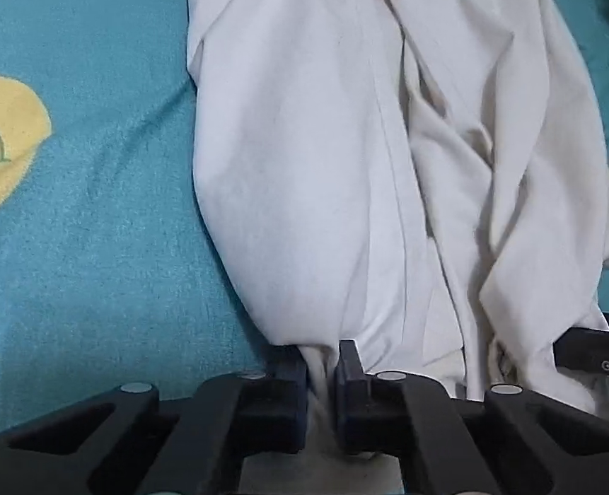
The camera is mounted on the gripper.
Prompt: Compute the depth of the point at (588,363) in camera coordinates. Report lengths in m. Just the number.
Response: 0.196

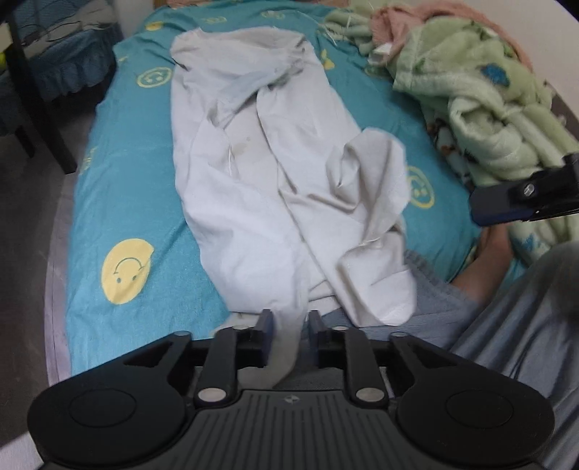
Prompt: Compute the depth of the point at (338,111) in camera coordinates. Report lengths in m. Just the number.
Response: 0.366

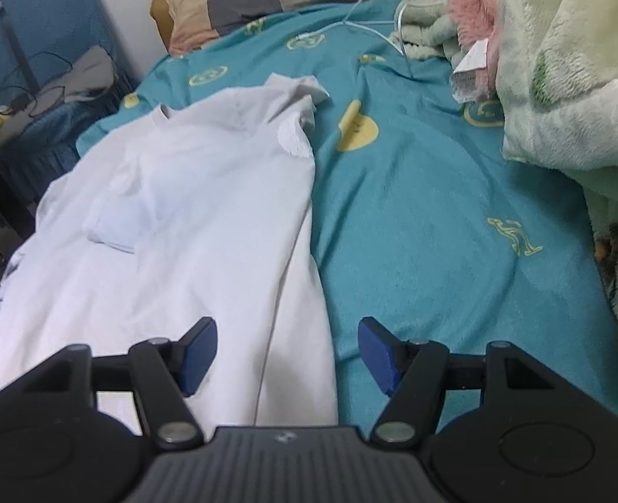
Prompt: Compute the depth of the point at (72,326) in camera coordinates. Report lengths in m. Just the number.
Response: 0.270

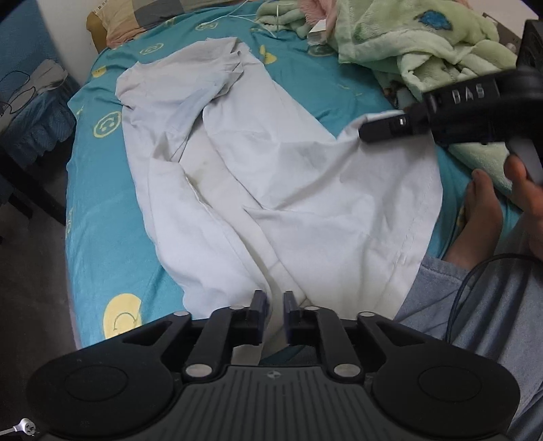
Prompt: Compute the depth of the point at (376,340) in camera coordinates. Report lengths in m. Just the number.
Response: 0.073

